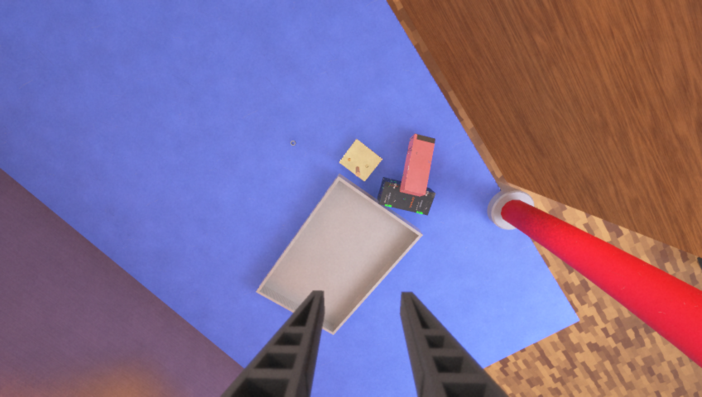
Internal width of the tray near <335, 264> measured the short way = 0.210 m
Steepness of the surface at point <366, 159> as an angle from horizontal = 1 deg
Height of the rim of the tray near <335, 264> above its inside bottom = 0.025 m
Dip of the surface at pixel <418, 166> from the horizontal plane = 24 deg
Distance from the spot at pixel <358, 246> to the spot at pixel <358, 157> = 0.207 m
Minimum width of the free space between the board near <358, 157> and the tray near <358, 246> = 0.019 m
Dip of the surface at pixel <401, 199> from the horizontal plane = 0 deg
